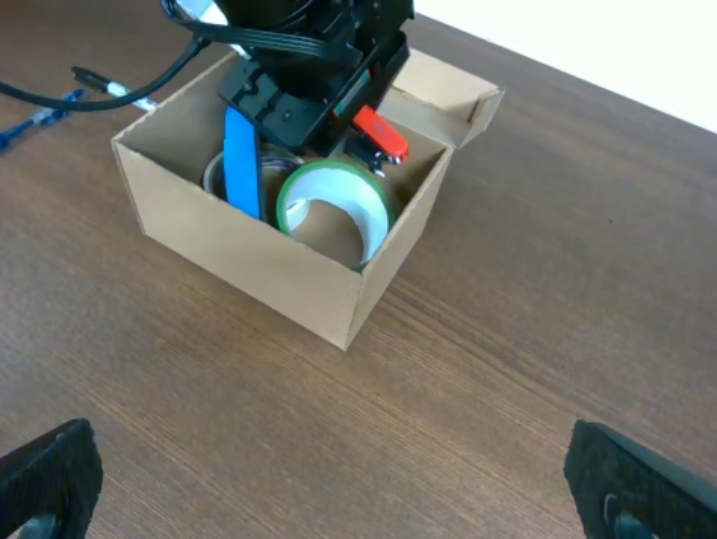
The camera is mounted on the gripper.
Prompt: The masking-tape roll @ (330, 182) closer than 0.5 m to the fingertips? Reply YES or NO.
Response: YES

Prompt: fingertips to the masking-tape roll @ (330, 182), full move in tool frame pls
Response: 0.007 m left; 0.027 m down; 0.294 m forward

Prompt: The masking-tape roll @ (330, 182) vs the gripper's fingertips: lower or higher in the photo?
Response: higher

